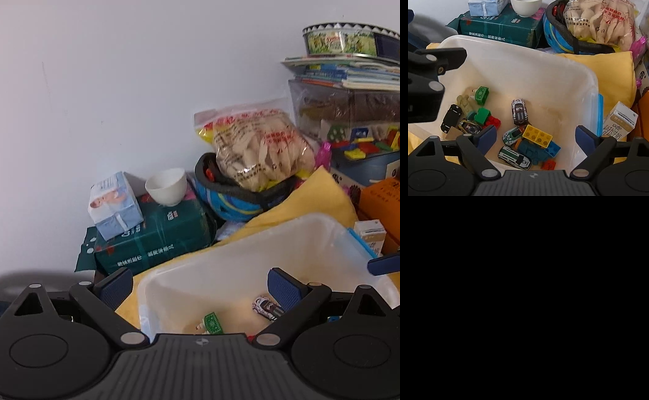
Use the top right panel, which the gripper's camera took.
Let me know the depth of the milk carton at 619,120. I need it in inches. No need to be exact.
approximately 9 inches

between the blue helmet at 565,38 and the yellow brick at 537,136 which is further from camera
the blue helmet

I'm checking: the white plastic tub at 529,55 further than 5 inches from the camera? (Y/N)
Y

